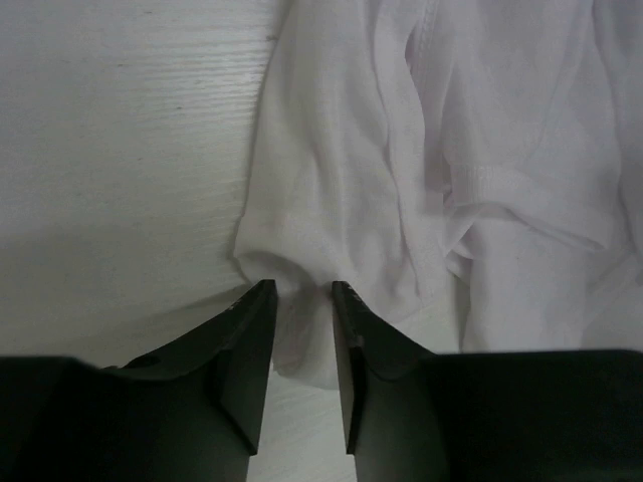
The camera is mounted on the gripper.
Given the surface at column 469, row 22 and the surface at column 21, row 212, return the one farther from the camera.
the surface at column 469, row 22

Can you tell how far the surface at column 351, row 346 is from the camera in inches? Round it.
3 inches

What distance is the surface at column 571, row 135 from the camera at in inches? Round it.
8 inches

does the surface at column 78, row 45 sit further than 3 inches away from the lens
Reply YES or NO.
YES

